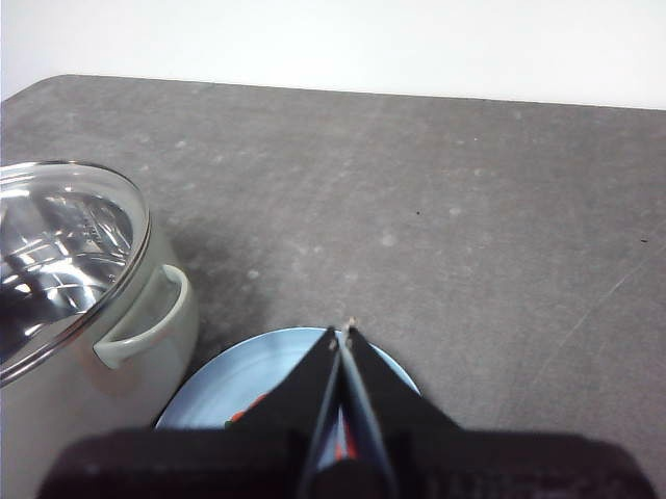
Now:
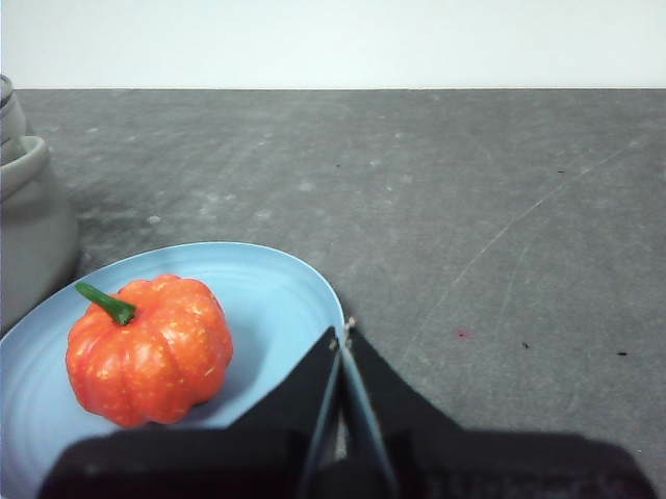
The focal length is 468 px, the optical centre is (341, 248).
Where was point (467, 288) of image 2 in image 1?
[544, 392]
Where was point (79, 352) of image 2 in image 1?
hidden
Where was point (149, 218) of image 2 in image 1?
[248, 273]
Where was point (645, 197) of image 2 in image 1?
out of view
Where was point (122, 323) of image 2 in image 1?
hidden
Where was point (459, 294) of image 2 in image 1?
[536, 399]
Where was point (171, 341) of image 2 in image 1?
hidden
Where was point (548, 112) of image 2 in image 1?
[637, 148]
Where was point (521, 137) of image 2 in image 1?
[606, 186]
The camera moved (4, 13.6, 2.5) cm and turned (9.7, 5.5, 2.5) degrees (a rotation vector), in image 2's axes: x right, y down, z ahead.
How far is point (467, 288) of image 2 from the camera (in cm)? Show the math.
Match in image 1: (544, 392)
Lens distortion: small
With the camera's turn undone = (544, 392) rotated by (-9.7, -5.5, -2.5) degrees = (512, 468)
Shift in y = 468 - 288 = 180 px
Pixels from centre = 468 - 248 = 220 px
Depth = (focal length * move down - pixels from centre * move ahead) / shift = (468 * 13.6 - 220 * 2.5) / 180 = (6364.8 - 550) / 180 = 5814.8 / 180 = 32.3 cm
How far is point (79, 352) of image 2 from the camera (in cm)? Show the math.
Match in image 1: hidden, so can't triangulate
Depth by eye ~ 22.2 cm
